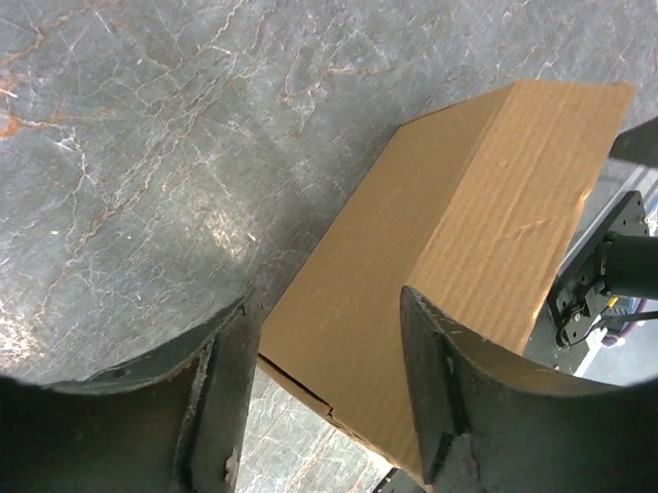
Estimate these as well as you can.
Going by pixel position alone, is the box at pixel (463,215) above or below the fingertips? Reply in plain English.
In the camera image, the box at pixel (463,215) is above the fingertips.
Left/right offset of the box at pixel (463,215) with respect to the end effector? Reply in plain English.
The sideways correction needed to align the end effector with the box at pixel (463,215) is 5.7 centimetres to the right.
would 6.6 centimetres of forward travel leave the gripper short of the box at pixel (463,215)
no
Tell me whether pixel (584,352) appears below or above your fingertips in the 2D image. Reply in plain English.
Pixel (584,352) appears below the fingertips in the 2D image.
